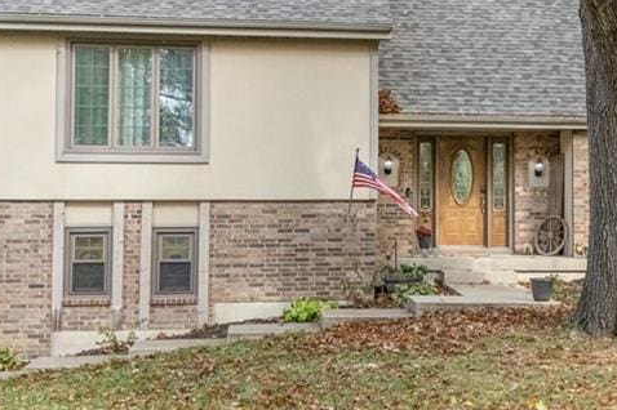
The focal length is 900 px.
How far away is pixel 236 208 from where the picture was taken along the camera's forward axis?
1259 cm

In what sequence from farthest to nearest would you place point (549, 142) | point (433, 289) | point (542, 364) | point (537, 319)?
1. point (549, 142)
2. point (433, 289)
3. point (537, 319)
4. point (542, 364)

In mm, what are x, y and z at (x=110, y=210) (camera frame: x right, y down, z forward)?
(-2679, 65, 12636)

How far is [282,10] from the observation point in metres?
12.4

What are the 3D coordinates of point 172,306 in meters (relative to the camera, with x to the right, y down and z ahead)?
(-1.84, 1.37, 12.67)

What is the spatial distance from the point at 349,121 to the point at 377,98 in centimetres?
60

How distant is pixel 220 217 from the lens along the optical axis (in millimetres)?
12584

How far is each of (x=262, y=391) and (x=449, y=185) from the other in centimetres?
800

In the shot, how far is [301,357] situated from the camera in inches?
345

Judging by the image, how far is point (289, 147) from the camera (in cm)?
1256

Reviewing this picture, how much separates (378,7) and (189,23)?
8.68ft

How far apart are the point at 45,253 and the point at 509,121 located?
700cm

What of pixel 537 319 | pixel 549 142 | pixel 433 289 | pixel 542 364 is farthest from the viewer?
pixel 549 142

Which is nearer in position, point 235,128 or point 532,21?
point 235,128

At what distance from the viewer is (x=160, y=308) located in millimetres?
12684

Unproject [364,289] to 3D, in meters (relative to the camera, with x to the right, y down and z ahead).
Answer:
(0.78, 1.16, 12.44)

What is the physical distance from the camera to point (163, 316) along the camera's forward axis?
1268 cm

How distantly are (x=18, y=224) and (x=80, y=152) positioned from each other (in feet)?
4.08

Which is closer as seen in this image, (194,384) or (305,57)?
(194,384)

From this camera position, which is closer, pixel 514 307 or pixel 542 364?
pixel 542 364

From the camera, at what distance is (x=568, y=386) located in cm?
669

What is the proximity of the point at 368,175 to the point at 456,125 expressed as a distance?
92.7 inches

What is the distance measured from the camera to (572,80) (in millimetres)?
14381
